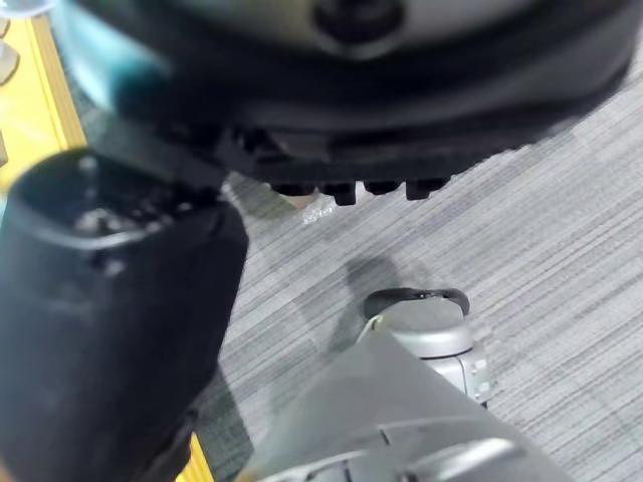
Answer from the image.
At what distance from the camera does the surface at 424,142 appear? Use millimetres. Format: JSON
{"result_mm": 58}
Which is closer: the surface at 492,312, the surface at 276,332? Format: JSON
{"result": "surface at 492,312"}
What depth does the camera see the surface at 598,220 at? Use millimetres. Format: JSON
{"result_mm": 546}
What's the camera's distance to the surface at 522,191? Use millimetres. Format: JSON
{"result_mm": 577}
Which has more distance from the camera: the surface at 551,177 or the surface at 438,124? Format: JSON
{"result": "surface at 551,177"}
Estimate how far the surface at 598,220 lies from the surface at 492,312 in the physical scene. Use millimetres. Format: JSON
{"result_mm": 250}
